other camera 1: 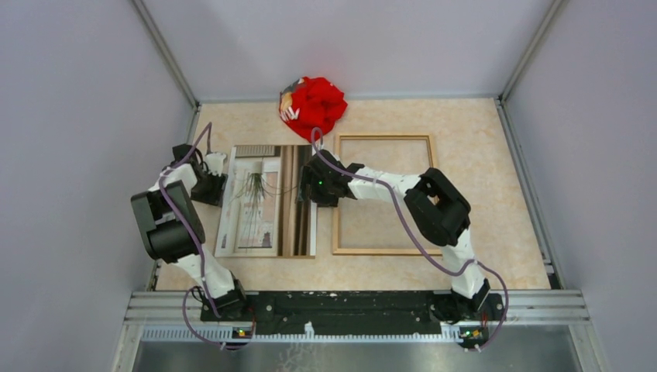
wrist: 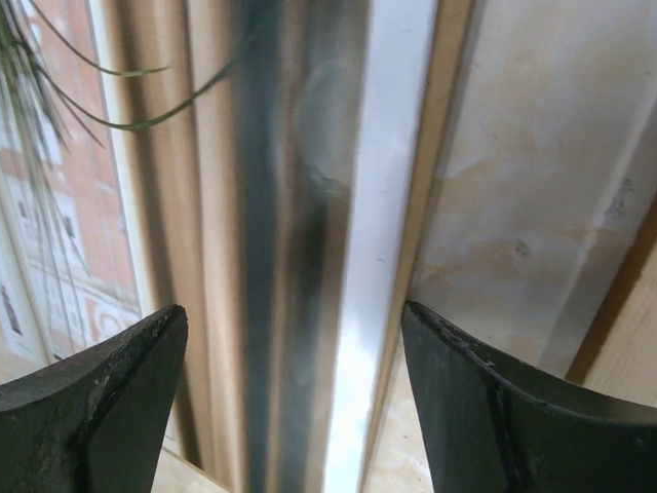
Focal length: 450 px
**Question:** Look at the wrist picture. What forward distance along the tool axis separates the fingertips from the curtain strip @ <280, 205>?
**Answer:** approx. 0.032 m

